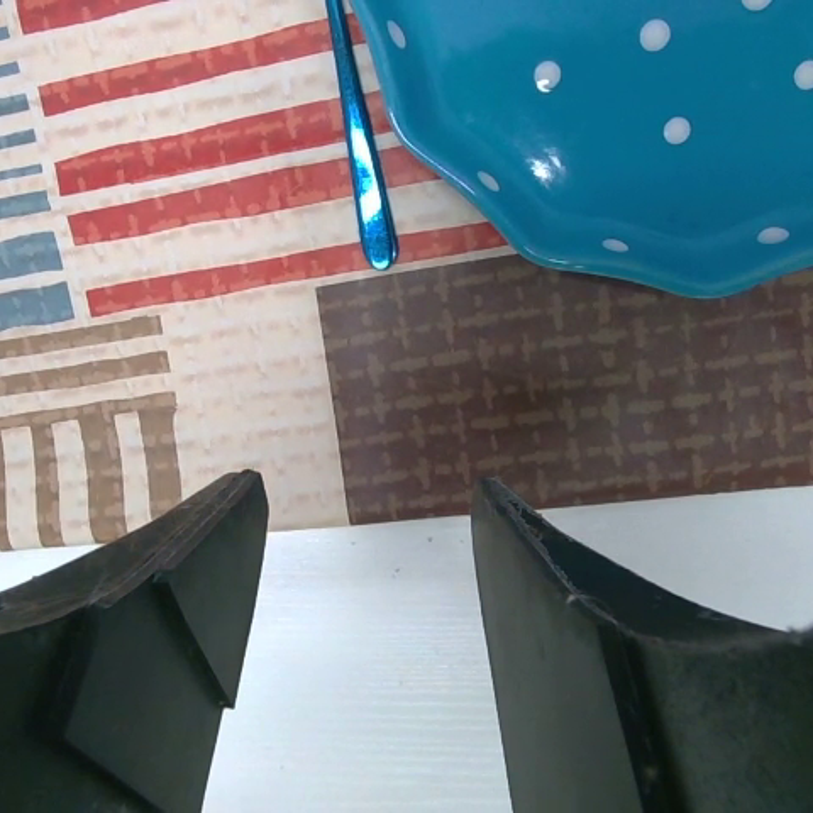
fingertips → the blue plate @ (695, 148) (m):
0.141
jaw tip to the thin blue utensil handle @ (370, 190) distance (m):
0.108
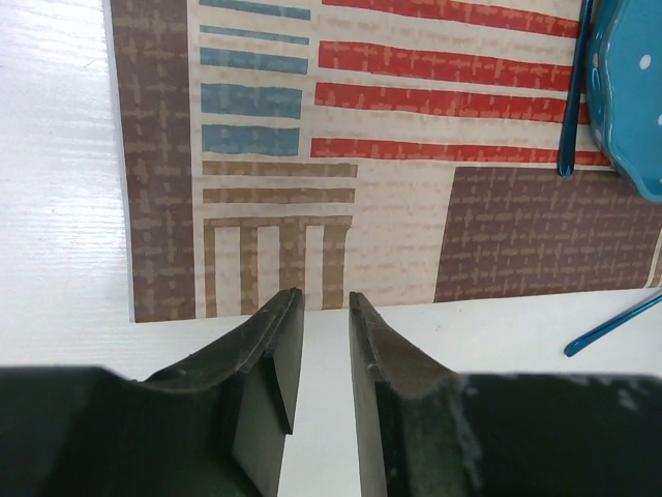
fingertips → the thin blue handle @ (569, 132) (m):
0.192
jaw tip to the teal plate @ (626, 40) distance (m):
0.219
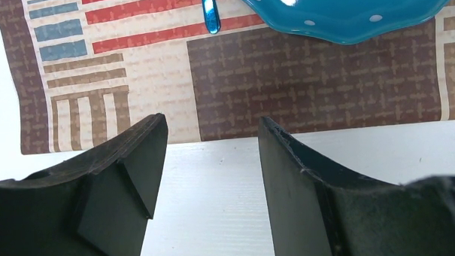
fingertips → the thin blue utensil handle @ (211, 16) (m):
0.109
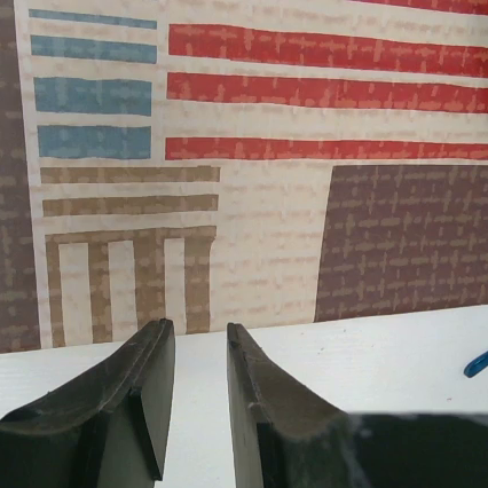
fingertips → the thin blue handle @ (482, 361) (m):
0.255
